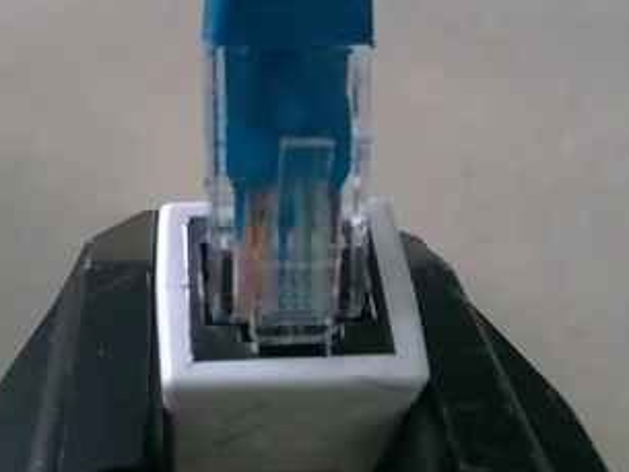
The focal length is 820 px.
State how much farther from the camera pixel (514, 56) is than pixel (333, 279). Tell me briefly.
By about 0.061m.
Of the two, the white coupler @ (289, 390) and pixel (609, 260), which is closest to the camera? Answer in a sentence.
That's the white coupler @ (289, 390).
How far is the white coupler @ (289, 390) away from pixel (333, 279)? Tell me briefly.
Roughly 0.009m in a straight line.
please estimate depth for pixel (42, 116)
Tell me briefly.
0.108m.
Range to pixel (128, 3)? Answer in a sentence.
Its depth is about 0.120m.
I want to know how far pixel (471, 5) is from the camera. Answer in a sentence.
It's about 0.130m away.
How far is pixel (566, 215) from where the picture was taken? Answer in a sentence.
It's about 0.117m away.
